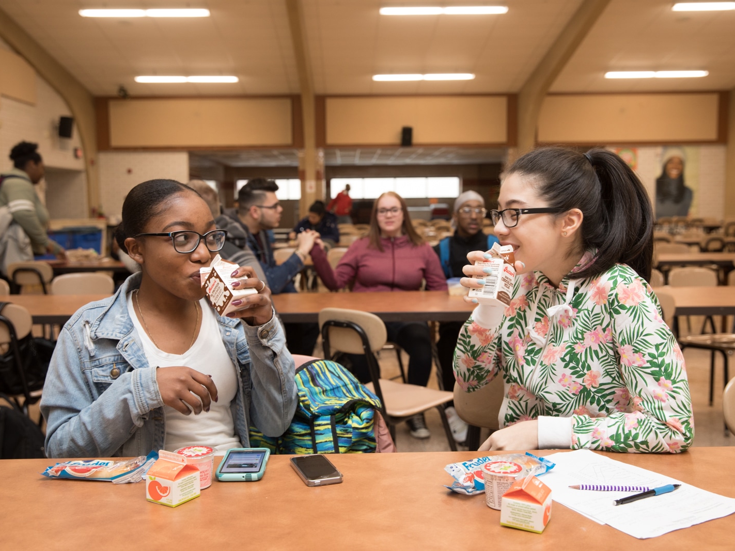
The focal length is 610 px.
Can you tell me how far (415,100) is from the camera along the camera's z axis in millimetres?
13557

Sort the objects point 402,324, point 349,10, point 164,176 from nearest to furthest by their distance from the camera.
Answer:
point 402,324
point 349,10
point 164,176

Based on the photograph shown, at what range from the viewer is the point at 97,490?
1098 mm

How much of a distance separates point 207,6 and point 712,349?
8423 millimetres

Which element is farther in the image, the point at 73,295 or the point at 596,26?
the point at 596,26

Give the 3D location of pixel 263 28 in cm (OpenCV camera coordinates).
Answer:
(-172, -406, 1008)

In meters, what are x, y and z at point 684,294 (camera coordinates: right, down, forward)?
(1.81, 0.11, 3.53)

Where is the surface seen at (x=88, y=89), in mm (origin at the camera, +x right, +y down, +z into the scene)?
(-5857, -3915, 12816)

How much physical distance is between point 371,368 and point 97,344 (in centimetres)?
147

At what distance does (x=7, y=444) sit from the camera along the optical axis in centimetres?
198

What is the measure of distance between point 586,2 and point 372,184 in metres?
13.9

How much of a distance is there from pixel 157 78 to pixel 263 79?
2098mm

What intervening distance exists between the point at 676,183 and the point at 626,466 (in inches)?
571

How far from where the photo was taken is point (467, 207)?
406cm

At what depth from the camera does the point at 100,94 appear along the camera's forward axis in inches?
514

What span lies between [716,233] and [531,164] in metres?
12.6

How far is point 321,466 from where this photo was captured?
1.17m

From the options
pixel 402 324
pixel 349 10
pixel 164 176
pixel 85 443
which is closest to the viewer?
pixel 85 443

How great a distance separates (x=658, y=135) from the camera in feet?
44.6

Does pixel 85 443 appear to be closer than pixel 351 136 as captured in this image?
Yes

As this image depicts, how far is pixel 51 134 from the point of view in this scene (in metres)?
11.6

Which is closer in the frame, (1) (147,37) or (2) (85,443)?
(2) (85,443)

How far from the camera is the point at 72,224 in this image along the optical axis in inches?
431
